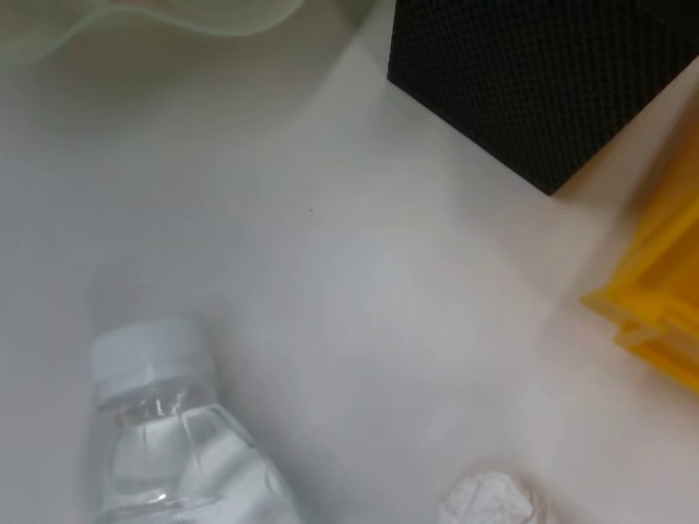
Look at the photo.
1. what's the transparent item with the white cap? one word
bottle
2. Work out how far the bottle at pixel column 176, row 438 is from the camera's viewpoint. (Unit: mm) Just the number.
187
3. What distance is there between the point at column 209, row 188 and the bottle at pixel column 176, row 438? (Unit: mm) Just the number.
84
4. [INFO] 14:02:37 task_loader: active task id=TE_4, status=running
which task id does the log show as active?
TE_4
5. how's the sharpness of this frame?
It's fairly soft, with blurry edges on most of the objects.
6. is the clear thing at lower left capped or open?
capped
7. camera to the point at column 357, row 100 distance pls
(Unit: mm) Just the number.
231
